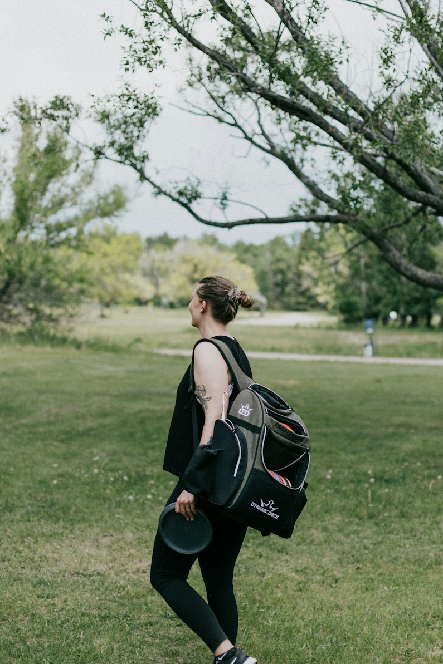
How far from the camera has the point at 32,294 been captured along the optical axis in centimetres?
2750

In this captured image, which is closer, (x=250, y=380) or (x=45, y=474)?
(x=250, y=380)

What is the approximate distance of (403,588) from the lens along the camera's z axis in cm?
560

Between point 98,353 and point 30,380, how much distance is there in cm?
957

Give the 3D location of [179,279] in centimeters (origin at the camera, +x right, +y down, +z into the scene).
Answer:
(-426, -533, 7971)

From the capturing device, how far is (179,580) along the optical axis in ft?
12.2

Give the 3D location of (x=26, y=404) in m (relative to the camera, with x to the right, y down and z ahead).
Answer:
(-3.31, 1.23, 13.29)

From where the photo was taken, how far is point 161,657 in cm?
444

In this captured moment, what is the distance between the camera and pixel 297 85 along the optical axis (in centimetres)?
866

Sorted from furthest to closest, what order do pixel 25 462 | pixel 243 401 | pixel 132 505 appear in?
pixel 25 462, pixel 132 505, pixel 243 401

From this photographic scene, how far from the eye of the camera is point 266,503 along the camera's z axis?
355 centimetres

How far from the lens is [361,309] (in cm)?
5419

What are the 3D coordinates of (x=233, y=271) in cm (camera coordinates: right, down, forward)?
(117, -603, 7760)

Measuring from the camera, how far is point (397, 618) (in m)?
4.98

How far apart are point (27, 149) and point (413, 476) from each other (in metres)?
19.6

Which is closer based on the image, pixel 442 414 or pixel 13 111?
pixel 13 111

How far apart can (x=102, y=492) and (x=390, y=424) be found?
577cm

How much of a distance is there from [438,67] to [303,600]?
20.6 ft

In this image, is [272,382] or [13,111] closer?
[13,111]

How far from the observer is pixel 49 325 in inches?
1111

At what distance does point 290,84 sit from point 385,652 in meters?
6.26

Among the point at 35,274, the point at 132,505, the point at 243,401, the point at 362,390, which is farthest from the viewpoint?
the point at 35,274

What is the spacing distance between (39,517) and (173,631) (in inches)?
111
